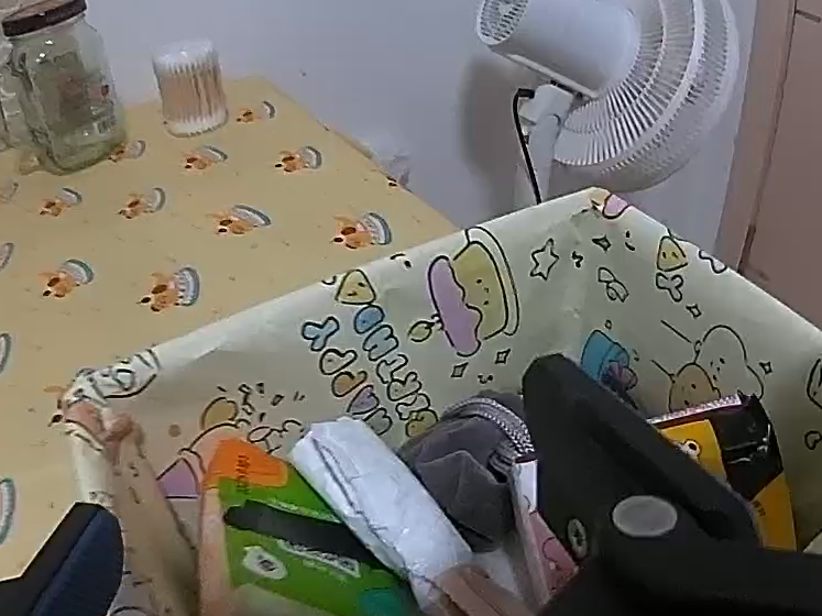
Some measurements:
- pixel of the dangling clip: no dangling clip in view
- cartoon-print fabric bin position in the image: <573, 275>
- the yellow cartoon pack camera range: 160 millimeters
